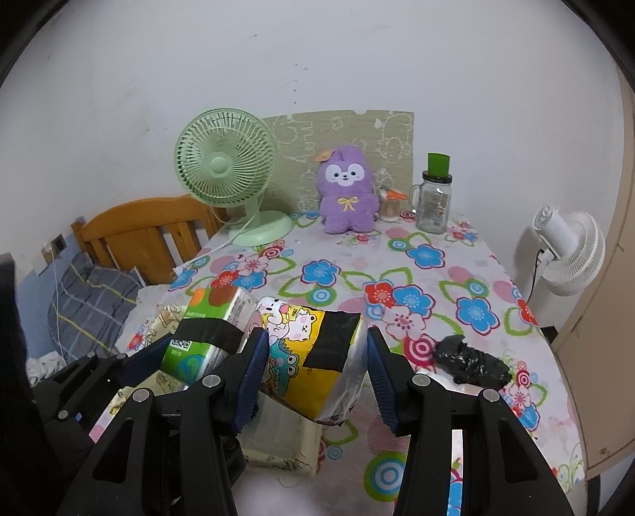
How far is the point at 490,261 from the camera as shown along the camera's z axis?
0.425 meters

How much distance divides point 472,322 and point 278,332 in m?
0.327

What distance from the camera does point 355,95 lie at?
1.610 feet

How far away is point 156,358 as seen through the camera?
0.431 ft

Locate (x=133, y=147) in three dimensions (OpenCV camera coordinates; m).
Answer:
(-0.632, -0.430, 0.590)

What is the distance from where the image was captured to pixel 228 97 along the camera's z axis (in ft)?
1.670

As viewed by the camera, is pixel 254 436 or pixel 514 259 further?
pixel 514 259

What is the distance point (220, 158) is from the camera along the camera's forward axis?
1.312 ft

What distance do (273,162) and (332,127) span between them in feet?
0.732

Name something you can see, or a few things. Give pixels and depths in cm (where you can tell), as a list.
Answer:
- floral tablecloth (417, 278): 41.2 cm
- white fan (567, 254)
- yellow cartoon tissue pack (313, 349): 10.5 cm
- green pack (206, 329): 13.8 cm
- green desk fan (226, 175): 42.5 cm
- purple plush toy (347, 190): 53.1 cm

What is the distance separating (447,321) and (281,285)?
287 millimetres

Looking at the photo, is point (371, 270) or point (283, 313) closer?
point (283, 313)

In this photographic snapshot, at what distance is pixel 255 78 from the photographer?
47.7 centimetres

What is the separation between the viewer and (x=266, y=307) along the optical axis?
138 mm

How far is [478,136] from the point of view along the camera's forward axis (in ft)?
1.599

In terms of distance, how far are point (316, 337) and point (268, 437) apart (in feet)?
0.601

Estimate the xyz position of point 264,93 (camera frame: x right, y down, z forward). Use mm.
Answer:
(-133, -463, 504)

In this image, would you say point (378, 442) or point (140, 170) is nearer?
point (378, 442)
